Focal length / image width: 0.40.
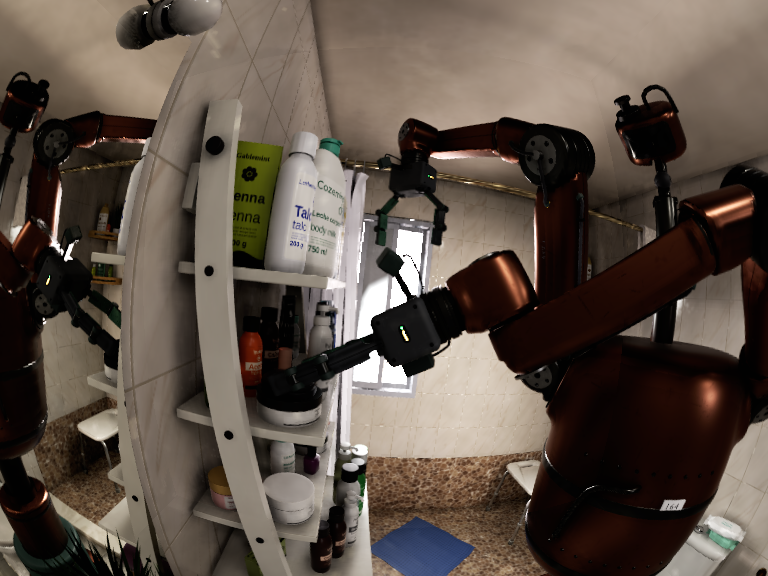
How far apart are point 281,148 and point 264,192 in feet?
0.22

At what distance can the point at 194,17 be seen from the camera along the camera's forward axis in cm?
14.9

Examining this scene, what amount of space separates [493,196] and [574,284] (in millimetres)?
1628

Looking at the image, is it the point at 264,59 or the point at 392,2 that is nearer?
the point at 264,59

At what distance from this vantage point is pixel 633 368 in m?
0.33

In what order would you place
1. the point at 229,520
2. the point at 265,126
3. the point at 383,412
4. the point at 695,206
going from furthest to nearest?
1. the point at 383,412
2. the point at 265,126
3. the point at 229,520
4. the point at 695,206

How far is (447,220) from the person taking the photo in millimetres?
1849

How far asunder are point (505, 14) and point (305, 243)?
2.548 ft

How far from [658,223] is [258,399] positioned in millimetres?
749

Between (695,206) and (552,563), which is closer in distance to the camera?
(695,206)

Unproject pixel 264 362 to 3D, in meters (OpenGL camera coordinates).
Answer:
(-0.201, -0.125, -0.479)

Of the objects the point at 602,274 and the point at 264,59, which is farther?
the point at 264,59

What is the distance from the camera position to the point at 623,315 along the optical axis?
0.23 meters

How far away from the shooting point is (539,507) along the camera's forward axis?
1.370 ft

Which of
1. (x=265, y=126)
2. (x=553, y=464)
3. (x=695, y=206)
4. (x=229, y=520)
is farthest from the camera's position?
(x=265, y=126)

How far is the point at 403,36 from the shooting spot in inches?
26.53

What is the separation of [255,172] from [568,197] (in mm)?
441

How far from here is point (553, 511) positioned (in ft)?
1.23

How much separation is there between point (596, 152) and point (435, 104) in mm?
783

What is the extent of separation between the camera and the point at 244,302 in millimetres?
575

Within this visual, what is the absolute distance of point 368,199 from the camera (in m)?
1.81

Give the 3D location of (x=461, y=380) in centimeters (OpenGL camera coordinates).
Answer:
(49.7, -59.3, -186.1)

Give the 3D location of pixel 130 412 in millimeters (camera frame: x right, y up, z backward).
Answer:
(-264, -130, -224)
